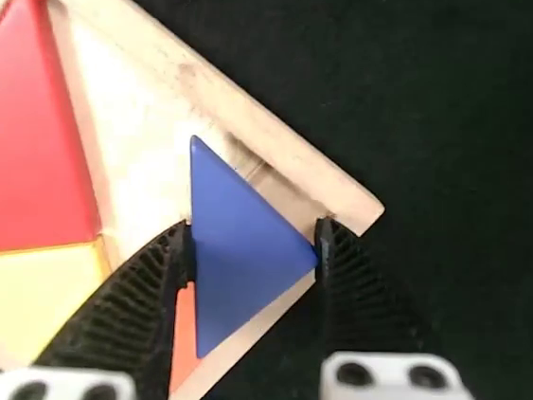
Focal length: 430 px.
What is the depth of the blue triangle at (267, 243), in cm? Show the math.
Actual size ≈ 3.2 cm
Endpoints: (196, 247), (307, 242)
Size in pixels = sqrt((307 - 196)^2 + (247 - 242)^2) = 111 px
Depth = focal length * actual size / size in pixels = 430 * 3.2 / 111 = 12.4 cm
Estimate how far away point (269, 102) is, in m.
0.12
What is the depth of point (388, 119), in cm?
12.5
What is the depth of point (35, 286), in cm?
13.2
